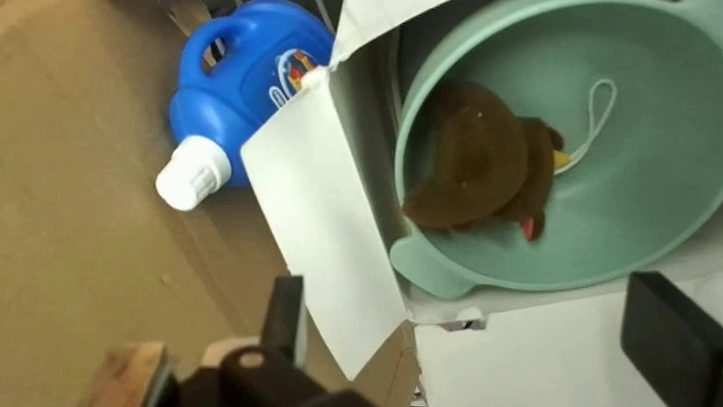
Point to the brown doll, then give the depth in cm. -> (x=475, y=155), 24.1 cm
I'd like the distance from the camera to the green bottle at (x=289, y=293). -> I don't see the green bottle anywhere in the frame.
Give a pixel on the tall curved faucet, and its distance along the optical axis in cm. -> The camera can't see the tall curved faucet from here.
What's the z-distance of the light-green bowl at (x=647, y=183) from the camera? -> About 24.8 cm.
Locate a blue bottle and estimate the distance from the camera (cm). -> (x=245, y=85), 28.4 cm
Is the separation between the surface at (x=79, y=375) and the camera under 10 cm? -> No.
